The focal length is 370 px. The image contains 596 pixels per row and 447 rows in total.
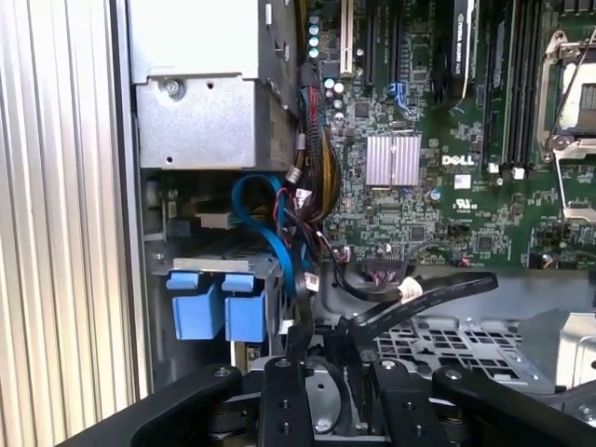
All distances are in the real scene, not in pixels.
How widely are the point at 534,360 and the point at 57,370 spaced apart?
0.468m

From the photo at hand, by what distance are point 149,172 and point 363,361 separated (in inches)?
5.93

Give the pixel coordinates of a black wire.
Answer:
(443,294)

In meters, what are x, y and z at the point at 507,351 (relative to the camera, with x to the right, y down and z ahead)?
(0.169, 0.100, 0.295)

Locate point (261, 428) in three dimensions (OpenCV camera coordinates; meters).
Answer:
(-0.008, 0.044, 0.079)

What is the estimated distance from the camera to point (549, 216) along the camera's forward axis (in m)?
0.308

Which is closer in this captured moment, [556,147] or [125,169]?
[125,169]

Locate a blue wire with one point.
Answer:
[270, 233]

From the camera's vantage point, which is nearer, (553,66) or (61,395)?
(553,66)

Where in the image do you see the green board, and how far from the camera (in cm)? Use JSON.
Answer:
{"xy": [447, 140], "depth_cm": 30.7}

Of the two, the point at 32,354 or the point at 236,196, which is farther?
the point at 32,354

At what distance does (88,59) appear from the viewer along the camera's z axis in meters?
0.356

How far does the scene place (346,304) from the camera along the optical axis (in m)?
0.350

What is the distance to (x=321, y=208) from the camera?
0.267 meters

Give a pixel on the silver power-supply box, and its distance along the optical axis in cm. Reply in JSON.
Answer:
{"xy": [205, 121], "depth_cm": 18.5}

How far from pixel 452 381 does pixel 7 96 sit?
46.7 cm

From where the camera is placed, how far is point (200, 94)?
18.3 cm

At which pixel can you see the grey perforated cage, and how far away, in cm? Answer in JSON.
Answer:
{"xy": [447, 340], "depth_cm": 31.6}

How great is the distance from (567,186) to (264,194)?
250 millimetres

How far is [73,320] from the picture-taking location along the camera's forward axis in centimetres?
39.6

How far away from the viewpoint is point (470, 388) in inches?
3.70

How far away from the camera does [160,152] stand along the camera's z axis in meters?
0.189
